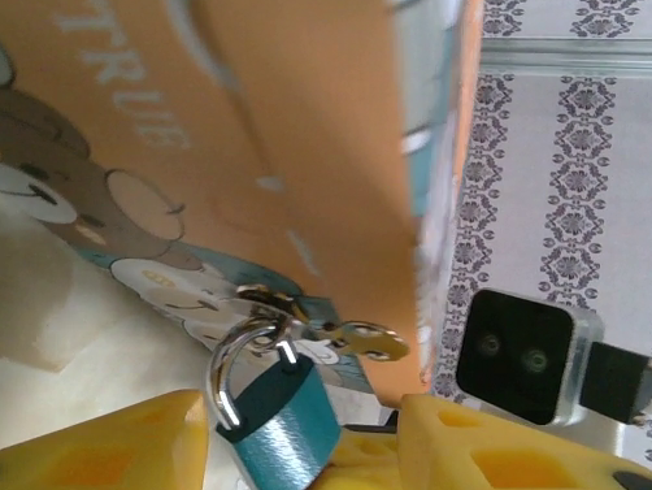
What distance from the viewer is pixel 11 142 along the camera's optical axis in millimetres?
66

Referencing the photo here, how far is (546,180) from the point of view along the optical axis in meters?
0.713

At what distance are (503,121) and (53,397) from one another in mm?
742

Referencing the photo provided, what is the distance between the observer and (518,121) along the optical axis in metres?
0.738

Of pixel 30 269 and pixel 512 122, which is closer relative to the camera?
pixel 30 269

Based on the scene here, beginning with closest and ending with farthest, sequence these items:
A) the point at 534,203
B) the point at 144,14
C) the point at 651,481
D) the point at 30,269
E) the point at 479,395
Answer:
1. the point at 144,14
2. the point at 651,481
3. the point at 30,269
4. the point at 479,395
5. the point at 534,203

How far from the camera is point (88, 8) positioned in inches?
1.66

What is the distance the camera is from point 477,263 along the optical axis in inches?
27.97

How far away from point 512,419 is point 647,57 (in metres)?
0.701

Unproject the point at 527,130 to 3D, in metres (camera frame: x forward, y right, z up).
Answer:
(0.733, 0.285, 0.162)

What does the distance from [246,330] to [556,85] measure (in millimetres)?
759

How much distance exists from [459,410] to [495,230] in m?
0.666

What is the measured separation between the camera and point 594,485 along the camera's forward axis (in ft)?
0.208

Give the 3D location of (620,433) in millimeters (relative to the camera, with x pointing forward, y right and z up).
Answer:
(176, 98, -63)

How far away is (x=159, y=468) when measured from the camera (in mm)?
65

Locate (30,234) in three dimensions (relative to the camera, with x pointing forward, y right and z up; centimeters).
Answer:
(9.3, -5.6, 0.2)

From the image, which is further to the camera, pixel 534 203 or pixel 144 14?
pixel 534 203

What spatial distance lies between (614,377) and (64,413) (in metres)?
0.165

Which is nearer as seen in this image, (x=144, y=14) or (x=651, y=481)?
(x=144, y=14)

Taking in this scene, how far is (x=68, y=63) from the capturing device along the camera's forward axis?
0.049 metres

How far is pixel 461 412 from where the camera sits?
8.3cm

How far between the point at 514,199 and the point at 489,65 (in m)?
0.205

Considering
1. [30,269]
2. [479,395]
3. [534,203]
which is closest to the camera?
[30,269]
